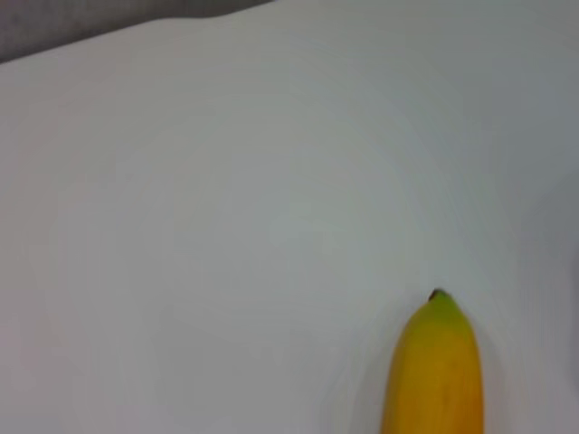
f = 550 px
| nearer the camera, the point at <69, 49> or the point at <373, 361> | the point at <373, 361> |
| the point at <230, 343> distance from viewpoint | 25.9 centimetres |
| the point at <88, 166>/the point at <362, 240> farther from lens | the point at <88, 166> |
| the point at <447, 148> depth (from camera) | 33.4 centimetres |
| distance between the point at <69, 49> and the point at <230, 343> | 31.0 centimetres |
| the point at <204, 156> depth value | 34.8 centimetres |
